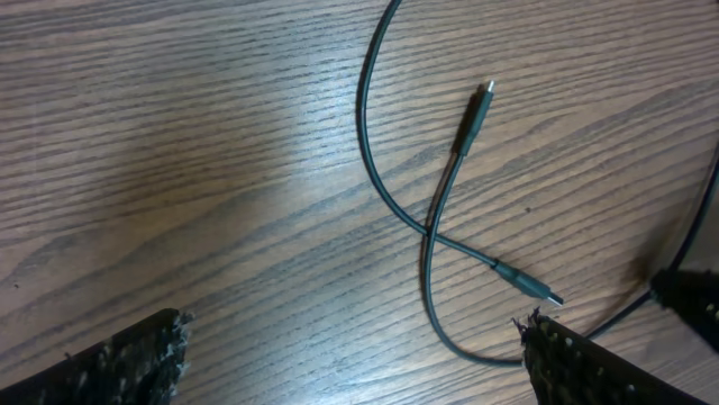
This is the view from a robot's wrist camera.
**distance camera the surface at (525, 248)
Give it in m. No need to be exact. Return JSON.**
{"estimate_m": 0.22}

**Given the surface at (119, 120) and the surface at (636, 300), return the one closer to the camera. Return JSON.**
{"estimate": "surface at (119, 120)"}

**Work out whether the surface at (616, 156) or the surface at (155, 38) is the more distant one. Return JSON.**
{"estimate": "surface at (616, 156)"}

**How far away does the surface at (130, 261) sit from the point where this was shot in m? No need to be exact. Return JSON.**
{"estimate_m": 0.17}

